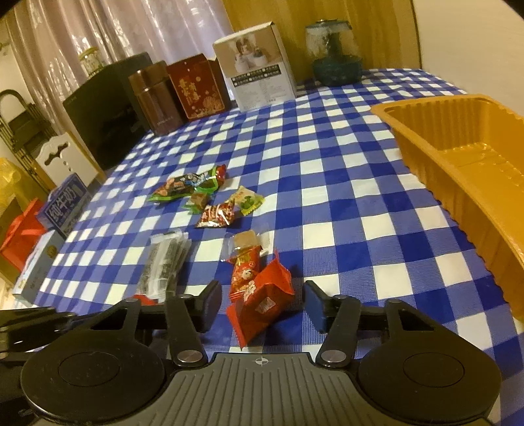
Input: Turning the picture 90 degrees anticlockwise into portrait, which half would hold the orange plastic tray at (462, 144), the top or bottom?
Output: top
Input: Would rotating the camera to the right push the orange plastic tray at (462, 144) further from the centre of view?
Output: no
